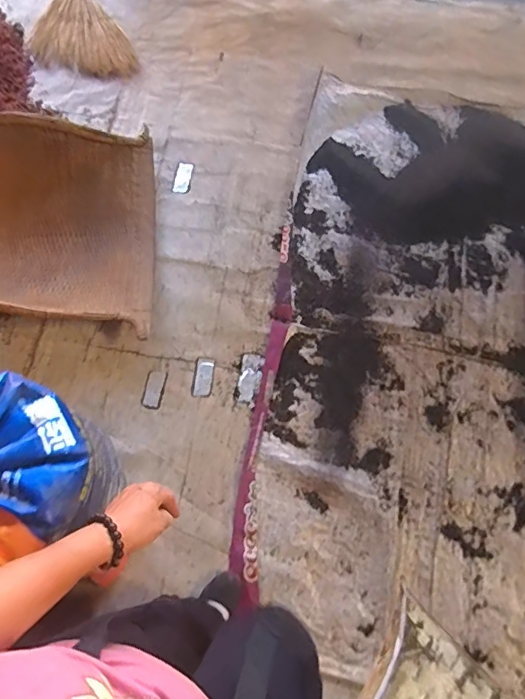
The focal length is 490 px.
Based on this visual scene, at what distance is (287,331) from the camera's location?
142.5 cm

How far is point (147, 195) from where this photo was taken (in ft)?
4.93

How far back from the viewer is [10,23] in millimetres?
1674

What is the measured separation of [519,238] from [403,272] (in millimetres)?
375

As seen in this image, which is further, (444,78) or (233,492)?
(444,78)

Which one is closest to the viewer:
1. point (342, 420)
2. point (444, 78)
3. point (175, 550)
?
point (175, 550)

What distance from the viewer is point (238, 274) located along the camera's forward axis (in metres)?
1.48

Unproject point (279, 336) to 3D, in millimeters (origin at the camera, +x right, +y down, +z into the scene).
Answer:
(48, -37, 1423)

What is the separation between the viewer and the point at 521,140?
1607 millimetres

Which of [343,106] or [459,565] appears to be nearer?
[459,565]

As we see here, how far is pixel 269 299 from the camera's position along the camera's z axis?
4.787 ft

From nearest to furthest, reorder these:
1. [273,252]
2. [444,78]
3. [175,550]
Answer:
[175,550]
[273,252]
[444,78]

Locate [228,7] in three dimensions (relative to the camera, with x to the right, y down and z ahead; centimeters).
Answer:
(-12.6, -124.5, 174.9)

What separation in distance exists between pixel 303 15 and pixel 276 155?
0.59 m

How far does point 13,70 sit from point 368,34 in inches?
48.37

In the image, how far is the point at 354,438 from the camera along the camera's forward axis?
1.35 m

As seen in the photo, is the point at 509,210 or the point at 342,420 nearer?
the point at 342,420

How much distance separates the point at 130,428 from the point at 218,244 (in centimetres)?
61.5

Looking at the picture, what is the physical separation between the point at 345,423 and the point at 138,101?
1.27 m

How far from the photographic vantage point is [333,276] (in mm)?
1486

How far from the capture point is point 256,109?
1660mm

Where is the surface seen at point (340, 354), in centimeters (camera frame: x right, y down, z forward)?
(22.1, 1.4, 141.9)

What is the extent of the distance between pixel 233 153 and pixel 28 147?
629mm
